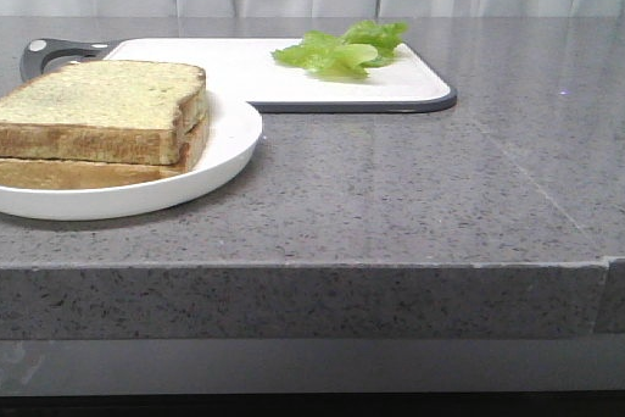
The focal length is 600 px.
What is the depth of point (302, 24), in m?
0.858
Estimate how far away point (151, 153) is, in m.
0.297
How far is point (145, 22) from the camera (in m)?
0.847
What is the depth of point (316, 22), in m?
0.847
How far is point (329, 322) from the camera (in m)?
0.269
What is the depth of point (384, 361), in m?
0.304
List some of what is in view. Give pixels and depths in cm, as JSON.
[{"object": "green lettuce leaf", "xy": [367, 44], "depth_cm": 55.1}, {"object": "white round plate", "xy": [234, 131], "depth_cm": 39.8}]
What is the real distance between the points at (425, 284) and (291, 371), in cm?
8.8
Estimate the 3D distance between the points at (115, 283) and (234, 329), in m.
0.057
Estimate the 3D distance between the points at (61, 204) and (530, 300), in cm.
21.5
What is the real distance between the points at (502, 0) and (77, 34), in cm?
60.1
